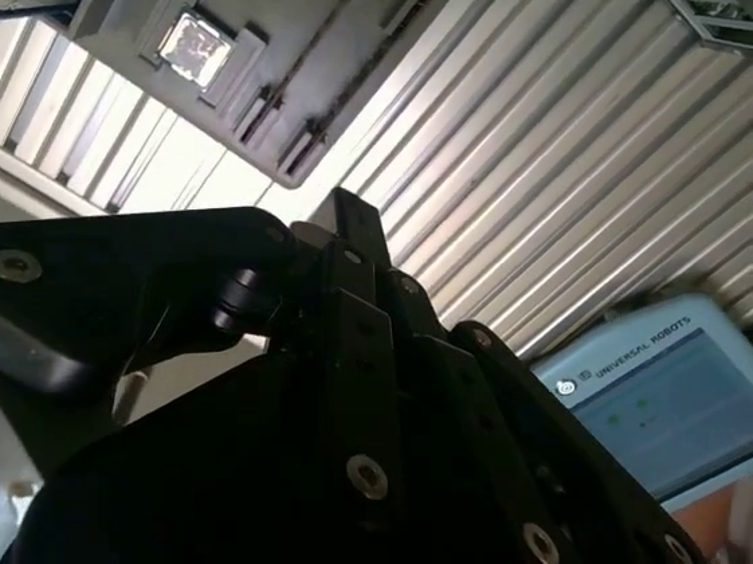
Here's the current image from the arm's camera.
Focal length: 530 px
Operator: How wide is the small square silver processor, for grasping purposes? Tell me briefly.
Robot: Maybe 1.4 in.
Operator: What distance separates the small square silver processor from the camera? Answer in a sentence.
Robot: It's 12.5 in away.
